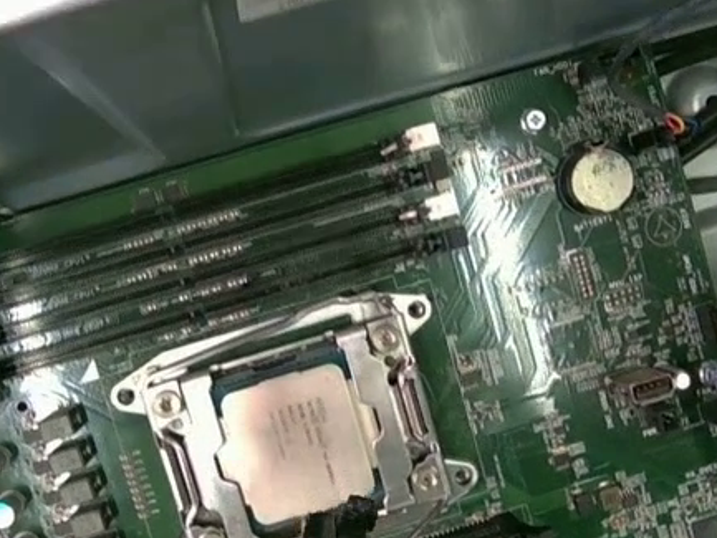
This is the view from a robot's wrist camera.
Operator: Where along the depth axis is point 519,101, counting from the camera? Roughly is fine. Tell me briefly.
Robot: Estimated at 215 mm.
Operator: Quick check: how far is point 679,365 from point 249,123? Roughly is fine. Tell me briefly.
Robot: Looks like 160 mm.
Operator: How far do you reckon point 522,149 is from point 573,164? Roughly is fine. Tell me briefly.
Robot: The distance is about 16 mm.
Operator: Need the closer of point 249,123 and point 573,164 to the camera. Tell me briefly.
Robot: Point 249,123 is in front.
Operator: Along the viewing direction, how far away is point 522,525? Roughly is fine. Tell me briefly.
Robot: Estimated at 209 mm.
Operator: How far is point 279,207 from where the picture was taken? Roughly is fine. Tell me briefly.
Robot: 202 mm from the camera.
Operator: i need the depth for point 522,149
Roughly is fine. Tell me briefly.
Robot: Point 522,149 sits about 215 mm away.
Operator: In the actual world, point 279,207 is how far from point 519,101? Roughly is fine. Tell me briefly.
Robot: It's about 84 mm.
